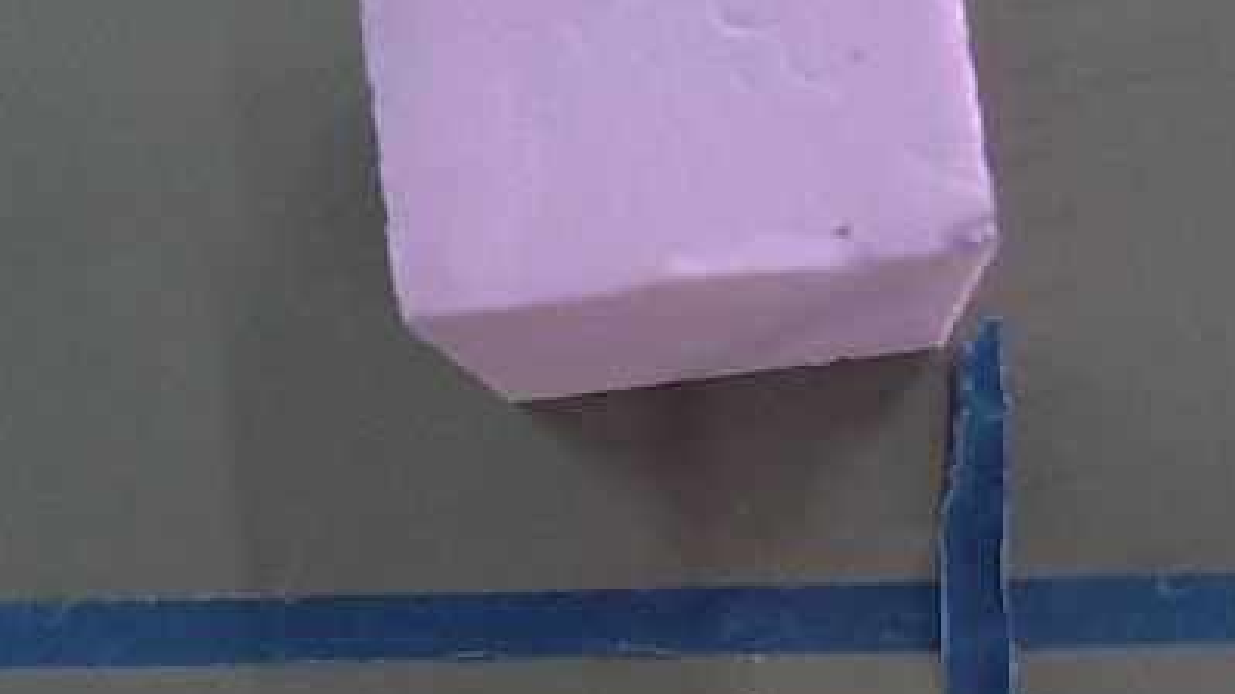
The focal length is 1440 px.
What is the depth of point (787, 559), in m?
0.204
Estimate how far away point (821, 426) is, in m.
0.204
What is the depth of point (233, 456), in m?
0.210
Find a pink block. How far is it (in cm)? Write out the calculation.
Location: (670, 44)
Edges: (374, 105), (964, 34)
Size in the image = √((964 − 374)² + (105 − 34)²) = 594 px
Actual size ≈ 6.1 cm
Distance = focal length × actual size ÷ size in the image = 1440 × 6.1 ÷ 594 = 14.8 cm
